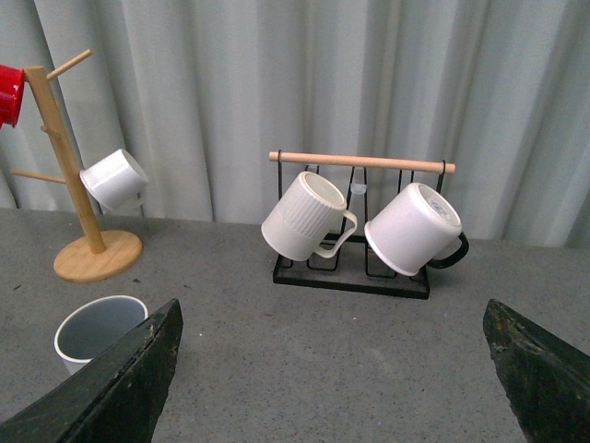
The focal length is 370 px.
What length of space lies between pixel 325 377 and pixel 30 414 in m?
0.379

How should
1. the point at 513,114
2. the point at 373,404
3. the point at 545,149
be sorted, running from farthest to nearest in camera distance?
1. the point at 545,149
2. the point at 513,114
3. the point at 373,404

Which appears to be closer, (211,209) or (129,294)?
(129,294)

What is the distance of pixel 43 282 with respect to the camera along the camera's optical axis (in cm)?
54.3

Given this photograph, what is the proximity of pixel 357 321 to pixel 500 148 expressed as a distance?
366 mm

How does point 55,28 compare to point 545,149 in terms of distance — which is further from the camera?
point 545,149

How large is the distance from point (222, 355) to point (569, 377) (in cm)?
40.4

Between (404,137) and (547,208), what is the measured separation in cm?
27.5

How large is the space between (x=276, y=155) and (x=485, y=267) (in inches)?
14.72

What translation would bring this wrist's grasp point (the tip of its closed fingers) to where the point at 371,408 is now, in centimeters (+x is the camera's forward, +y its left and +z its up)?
(27.3, -6.9, -16.4)

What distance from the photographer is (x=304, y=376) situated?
40.7cm

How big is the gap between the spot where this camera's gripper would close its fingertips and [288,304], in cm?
41.4

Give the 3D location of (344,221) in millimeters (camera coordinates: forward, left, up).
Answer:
(516, -68, 6)

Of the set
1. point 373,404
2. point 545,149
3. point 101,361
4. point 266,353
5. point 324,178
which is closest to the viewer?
point 101,361

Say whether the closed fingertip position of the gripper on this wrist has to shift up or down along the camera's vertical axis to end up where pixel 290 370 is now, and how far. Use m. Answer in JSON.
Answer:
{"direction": "down", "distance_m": 0.140}

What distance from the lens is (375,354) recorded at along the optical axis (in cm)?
43.1

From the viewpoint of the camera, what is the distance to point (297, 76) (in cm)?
55.8

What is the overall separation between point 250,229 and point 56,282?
0.313 m

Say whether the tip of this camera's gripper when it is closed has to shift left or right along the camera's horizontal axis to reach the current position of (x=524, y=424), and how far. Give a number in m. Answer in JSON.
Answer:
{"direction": "right", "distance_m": 0.045}

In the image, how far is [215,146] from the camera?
637 millimetres

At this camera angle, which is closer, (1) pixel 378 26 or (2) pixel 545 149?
(1) pixel 378 26

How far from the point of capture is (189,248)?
0.619m

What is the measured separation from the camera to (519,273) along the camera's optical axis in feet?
1.852

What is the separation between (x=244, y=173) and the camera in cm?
64.7

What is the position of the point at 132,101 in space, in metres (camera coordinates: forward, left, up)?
(0.613, 0.274, 0.208)

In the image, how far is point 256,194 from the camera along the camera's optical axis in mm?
662

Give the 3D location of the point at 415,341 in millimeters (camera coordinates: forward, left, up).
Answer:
(449, -147, -141)
